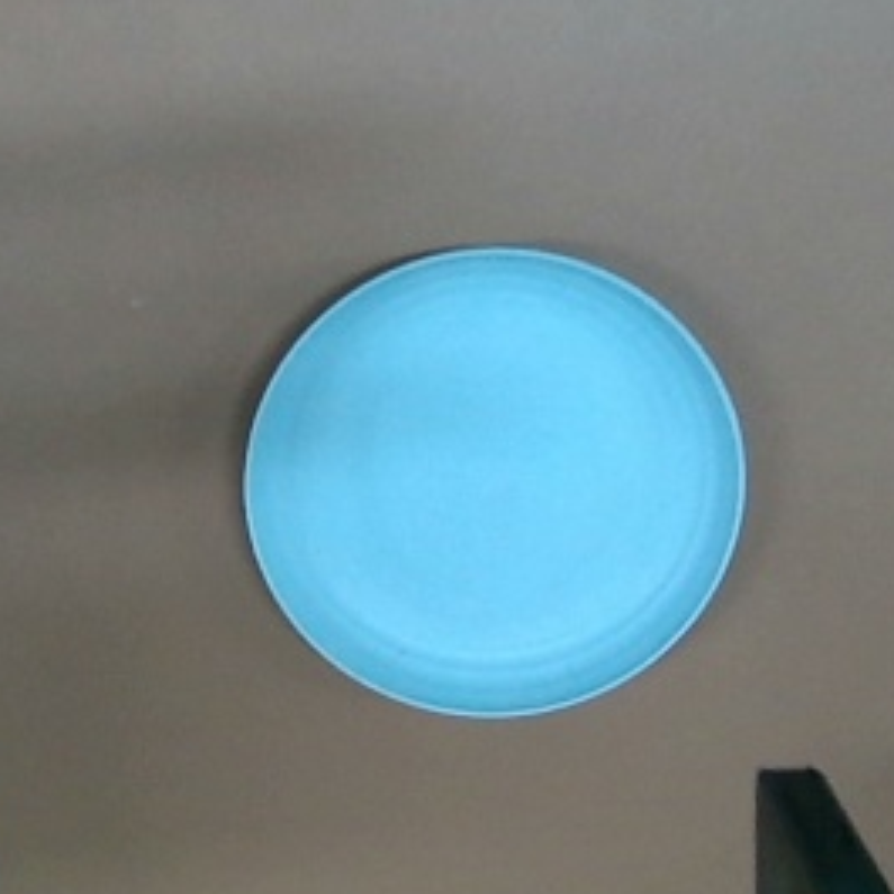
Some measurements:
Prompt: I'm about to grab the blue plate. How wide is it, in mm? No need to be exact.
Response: 204 mm

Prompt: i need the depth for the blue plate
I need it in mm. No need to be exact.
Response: 542 mm

